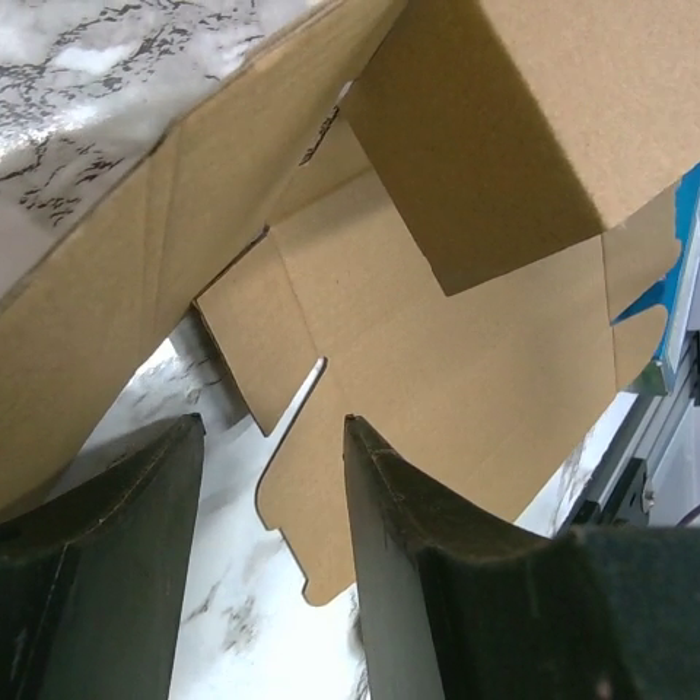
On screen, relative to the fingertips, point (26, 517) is lower.
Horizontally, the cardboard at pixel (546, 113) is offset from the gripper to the right.
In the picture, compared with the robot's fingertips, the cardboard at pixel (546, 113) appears higher.
